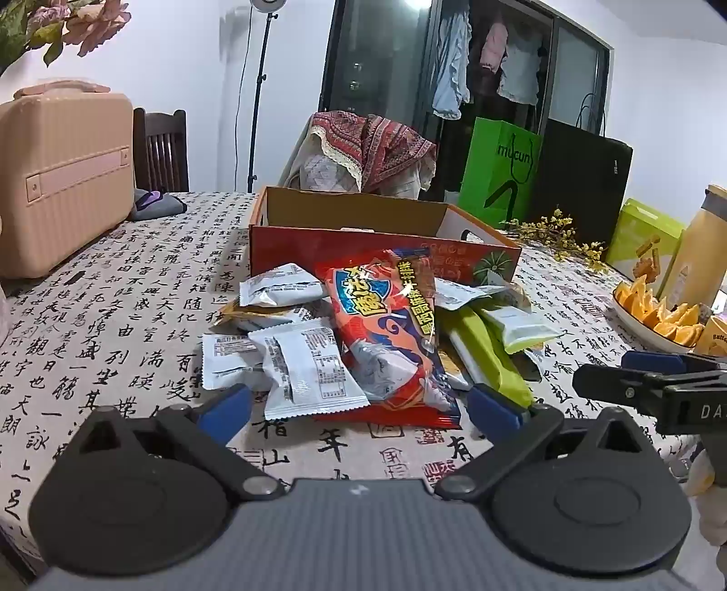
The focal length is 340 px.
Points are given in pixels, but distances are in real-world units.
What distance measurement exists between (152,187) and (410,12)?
6.544 ft

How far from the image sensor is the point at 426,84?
1.855 meters

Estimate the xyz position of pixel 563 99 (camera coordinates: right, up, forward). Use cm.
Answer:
(163.3, 163.7, 201.7)

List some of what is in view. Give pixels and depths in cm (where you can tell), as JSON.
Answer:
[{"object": "pink case", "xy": [64, 182]}, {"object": "yellow bottle", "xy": [700, 250]}, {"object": "open red cardboard box", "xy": [303, 246], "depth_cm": 33.9}]

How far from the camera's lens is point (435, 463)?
193 mm

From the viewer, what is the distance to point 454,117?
243.0cm

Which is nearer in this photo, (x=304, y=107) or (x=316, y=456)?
(x=316, y=456)

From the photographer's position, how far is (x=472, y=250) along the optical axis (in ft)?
1.248

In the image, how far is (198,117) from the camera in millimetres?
1299

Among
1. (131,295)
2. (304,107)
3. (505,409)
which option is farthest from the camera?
(304,107)

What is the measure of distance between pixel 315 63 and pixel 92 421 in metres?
2.136

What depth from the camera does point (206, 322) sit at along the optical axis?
0.288 m

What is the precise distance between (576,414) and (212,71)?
1.935 m

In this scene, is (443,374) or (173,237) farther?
(173,237)

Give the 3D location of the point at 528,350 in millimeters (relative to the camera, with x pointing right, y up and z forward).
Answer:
(157, -45, 289)

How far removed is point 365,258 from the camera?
29.6 centimetres

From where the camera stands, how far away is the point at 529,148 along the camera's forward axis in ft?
2.340

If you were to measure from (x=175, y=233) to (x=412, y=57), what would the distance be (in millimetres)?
2094
